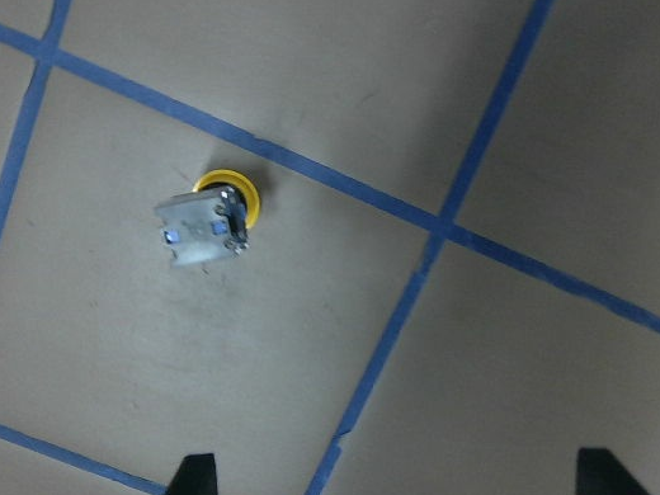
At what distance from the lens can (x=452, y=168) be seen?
34.3 centimetres

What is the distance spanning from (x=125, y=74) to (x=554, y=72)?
0.790 feet

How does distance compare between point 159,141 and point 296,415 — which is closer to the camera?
point 159,141

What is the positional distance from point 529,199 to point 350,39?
13.9 centimetres

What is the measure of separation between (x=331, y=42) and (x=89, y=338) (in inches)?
9.12

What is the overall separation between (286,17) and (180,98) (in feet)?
0.243

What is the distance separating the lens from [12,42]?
1.076 feet

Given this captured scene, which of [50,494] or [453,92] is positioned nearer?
[453,92]

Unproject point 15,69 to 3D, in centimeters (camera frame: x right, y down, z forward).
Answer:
(-17.4, -9.9, 33.2)

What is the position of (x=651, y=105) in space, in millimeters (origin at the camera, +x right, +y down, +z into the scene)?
(185, -81, 334)

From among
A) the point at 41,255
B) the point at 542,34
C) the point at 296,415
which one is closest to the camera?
the point at 542,34

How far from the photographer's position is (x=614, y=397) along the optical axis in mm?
379

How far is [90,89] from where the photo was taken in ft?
1.096

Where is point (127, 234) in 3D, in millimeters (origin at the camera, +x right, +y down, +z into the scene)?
(-120, -8, 354)

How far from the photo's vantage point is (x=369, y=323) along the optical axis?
36.7 cm

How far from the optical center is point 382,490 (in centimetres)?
39.7

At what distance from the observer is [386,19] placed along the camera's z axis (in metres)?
0.324

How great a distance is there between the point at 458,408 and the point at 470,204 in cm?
13.4

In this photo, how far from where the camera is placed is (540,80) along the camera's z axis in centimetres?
33.1

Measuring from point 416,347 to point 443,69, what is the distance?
0.169m

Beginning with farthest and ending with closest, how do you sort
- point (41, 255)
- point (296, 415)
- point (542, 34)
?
point (296, 415) → point (41, 255) → point (542, 34)

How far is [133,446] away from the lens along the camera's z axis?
1.277ft

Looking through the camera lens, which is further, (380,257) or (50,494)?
(50,494)
